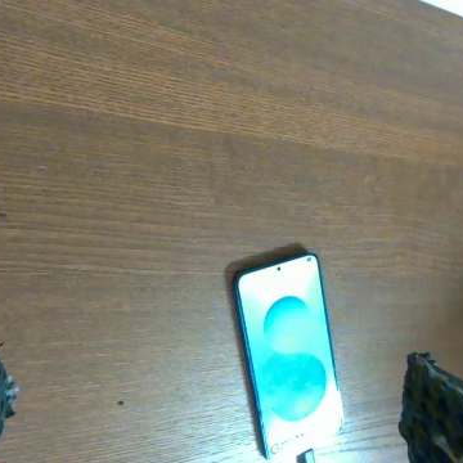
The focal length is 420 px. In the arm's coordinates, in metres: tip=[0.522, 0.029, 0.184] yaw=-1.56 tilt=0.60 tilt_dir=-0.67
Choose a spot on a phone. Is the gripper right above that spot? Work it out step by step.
Phone: pixel (279, 288)
Where the gripper would land: (92, 283)
Error right in the image ≈ 0.137 m
Error up in the image ≈ -0.007 m
Image right, in the arm's axes = (cos(yaw), sin(yaw)) = (cos(-1.56), sin(-1.56)) = (0.011, -1.000)
Image up, in the arm's axes = (-sin(yaw), cos(yaw)) = (1.000, 0.011)
Move = error right × image right + error up × image up = 0.137 × (0.011, -1.000) + (-0.007) × (1.000, 0.011) = (-0.005, -0.137) m
Goal = tip + move = (0.522, 0.029) + (-0.005, -0.137) = (0.517, -0.108) m
Length of the move = √((-0.005)² + (-0.137)²) = 0.137 m
Lined up (within 0.02 m)? 0.137 ≥ 0.02, so no
